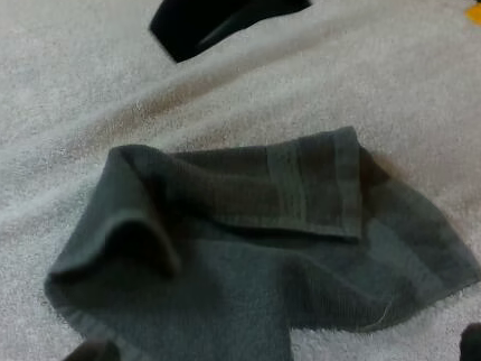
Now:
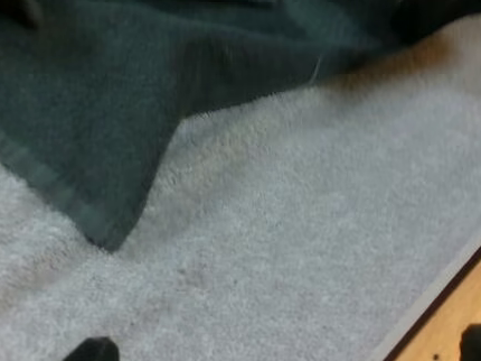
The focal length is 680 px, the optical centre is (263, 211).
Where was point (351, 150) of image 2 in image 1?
out of view
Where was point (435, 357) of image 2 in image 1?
out of view
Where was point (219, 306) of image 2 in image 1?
out of view
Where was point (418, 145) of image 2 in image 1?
out of view
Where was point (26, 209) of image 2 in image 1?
out of view
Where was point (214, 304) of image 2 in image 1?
out of view
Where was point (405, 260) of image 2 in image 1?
out of view
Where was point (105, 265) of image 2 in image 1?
out of view
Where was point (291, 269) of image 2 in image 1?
out of view
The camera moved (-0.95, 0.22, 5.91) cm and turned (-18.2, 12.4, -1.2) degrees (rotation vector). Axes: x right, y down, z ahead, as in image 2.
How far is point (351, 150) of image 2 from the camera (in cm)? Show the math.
Match in image 1: out of view, so can't triangulate
Estimated depth ~ 39.9 cm
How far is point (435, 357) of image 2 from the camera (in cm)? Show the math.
Match in image 1: out of view, so can't triangulate
Estimated depth ~ 36.1 cm
